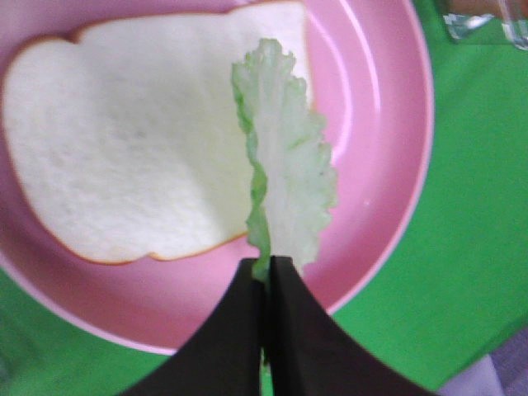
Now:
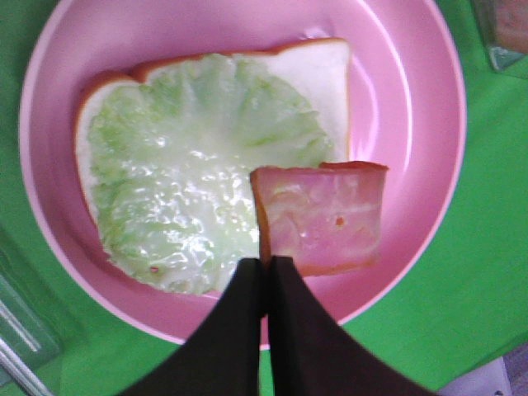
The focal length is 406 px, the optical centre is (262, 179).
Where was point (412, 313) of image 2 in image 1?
[399, 305]
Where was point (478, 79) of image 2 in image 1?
[438, 51]
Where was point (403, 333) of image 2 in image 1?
[392, 329]
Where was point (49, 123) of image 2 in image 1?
out of view
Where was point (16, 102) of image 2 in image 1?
out of view
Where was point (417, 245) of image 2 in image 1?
[396, 221]
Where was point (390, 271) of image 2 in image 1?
[371, 252]
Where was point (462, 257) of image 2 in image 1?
[443, 240]
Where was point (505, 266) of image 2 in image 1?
[487, 247]
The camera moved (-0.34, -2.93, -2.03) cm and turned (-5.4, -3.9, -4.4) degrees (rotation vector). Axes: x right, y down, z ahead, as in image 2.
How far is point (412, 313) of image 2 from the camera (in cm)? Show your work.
In image 1: (399, 305)
Lens distortion: small
With the camera's turn undone = (399, 305) rotated by (5.4, 3.9, 4.4) degrees = (418, 278)
Parallax in y = 278 - 313 = -35 px
Pixels from centre = 278 - 179 = 99 px
Depth = (focal length * move down - pixels from centre * move ahead) / parallax = (406 * (-2.93) - 99 * (-2.03)) / (-35) = (-1189.58 - (-200.97)) / (-35) = -988.61 / (-35) = 28.2 cm
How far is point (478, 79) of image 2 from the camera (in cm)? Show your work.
In image 1: (438, 51)
Lens distortion: small
With the camera's turn undone = (438, 51) rotated by (5.4, 3.9, 4.4) degrees = (490, 18)
Parallax in y = 18 - 79 = -61 px
Pixels from centre = 18 - 179 = -161 px
Depth = (focal length * move down - pixels from centre * move ahead) / parallax = (406 * (-2.93) - (-161) * (-2.03)) / (-61) = (-1189.58 - 326.83) / (-61) = -1516.41 / (-61) = 24.9 cm
